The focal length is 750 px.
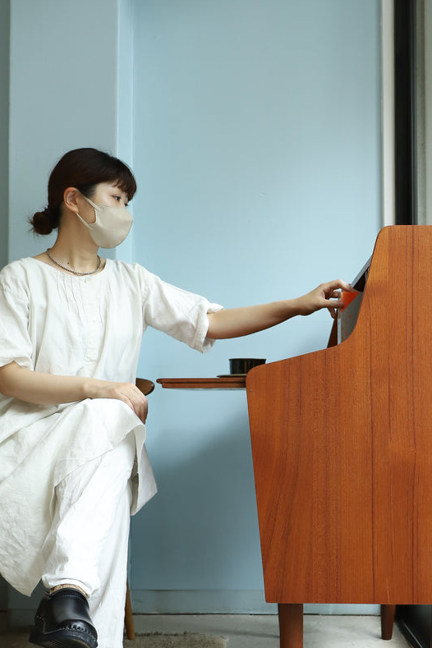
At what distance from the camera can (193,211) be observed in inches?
94.2

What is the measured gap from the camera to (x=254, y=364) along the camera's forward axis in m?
1.80

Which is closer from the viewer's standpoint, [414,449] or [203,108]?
[414,449]

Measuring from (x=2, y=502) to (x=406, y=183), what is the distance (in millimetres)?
1526

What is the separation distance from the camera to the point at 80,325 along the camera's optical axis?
5.93 feet

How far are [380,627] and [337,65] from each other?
170 centimetres

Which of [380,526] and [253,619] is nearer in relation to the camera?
[380,526]

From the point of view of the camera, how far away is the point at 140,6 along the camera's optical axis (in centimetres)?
247

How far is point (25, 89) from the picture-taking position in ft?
7.35

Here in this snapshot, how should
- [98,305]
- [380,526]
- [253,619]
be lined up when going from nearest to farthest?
1. [380,526]
2. [98,305]
3. [253,619]

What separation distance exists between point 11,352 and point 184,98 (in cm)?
112

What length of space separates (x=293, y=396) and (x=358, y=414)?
12cm

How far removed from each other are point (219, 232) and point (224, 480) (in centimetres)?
77

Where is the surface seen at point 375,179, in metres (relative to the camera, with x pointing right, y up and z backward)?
(0.49, 0.44, -2.38)

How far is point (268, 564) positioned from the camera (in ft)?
4.44

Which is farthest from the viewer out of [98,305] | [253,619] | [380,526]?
[253,619]

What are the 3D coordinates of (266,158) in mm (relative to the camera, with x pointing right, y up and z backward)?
(157, 507, -2394)

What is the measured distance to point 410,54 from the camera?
232cm

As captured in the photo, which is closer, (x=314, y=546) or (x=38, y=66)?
(x=314, y=546)

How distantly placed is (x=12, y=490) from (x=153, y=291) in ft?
2.15

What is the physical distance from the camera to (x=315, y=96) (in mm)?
2410

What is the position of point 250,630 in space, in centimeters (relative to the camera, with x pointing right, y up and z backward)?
(10, -88, -209)

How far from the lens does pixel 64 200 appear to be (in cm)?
187
